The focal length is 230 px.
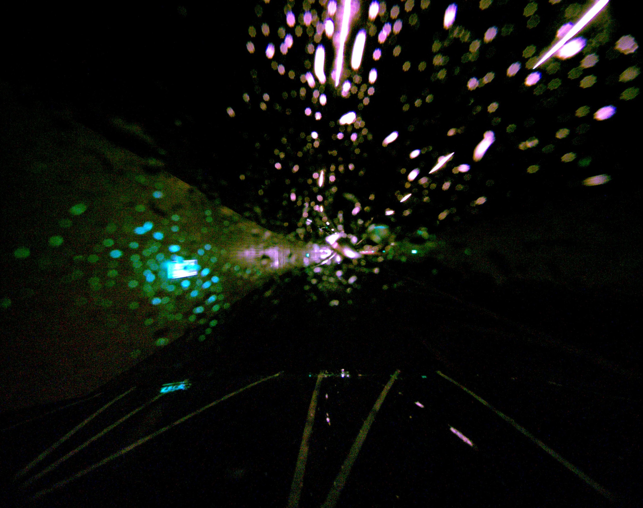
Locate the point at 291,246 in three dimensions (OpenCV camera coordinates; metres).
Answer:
(-2.86, -0.93, 20.55)

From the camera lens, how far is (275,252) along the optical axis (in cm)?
1498

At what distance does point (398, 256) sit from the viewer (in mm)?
36831

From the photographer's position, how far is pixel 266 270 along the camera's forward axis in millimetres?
12376

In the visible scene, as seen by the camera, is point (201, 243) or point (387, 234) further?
point (387, 234)

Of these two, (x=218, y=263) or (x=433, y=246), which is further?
(x=433, y=246)

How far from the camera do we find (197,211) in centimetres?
504

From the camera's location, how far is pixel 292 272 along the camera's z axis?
20.3m

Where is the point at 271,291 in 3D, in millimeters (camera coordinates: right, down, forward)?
(-2331, 1591, 10213)

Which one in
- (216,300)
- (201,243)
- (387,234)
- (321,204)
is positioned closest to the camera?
(201,243)

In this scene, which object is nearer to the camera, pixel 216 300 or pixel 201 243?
pixel 201 243

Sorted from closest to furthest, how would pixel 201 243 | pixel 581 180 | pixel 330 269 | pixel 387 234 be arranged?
1. pixel 201 243
2. pixel 581 180
3. pixel 330 269
4. pixel 387 234

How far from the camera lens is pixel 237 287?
7.71 m

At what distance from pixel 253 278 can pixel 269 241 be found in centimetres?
393

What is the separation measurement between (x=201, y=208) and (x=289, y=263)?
14.4 metres

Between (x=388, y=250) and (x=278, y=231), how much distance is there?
3513cm

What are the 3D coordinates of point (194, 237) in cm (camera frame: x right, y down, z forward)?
(-279, -42, 490)

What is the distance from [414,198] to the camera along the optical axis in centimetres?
1512

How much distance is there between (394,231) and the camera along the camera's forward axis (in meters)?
40.5

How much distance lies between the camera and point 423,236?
24.2 m

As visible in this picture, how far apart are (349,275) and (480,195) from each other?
9211mm

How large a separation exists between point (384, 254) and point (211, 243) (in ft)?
161

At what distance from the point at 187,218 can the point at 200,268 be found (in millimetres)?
1169
